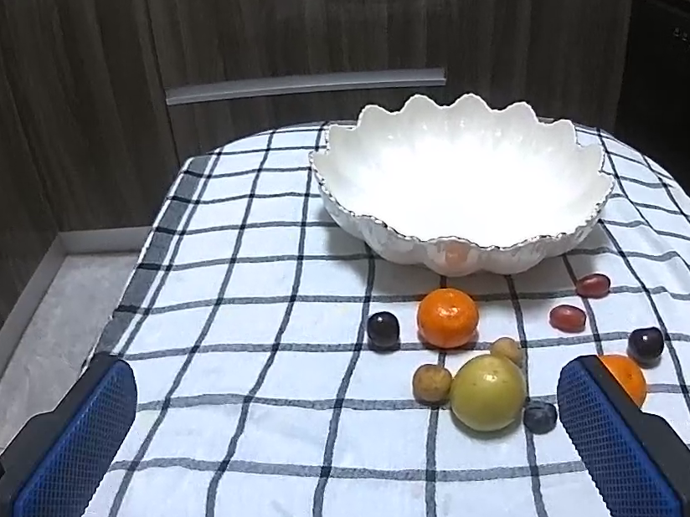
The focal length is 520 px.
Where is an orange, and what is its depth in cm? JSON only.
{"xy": [447, 314], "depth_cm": 34.7}
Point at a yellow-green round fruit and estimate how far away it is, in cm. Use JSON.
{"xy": [489, 385], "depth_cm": 28.3}
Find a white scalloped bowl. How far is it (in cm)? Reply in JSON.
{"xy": [461, 189], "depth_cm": 53.2}
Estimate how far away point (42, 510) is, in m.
0.06
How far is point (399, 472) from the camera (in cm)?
27.6
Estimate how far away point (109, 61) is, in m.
0.96
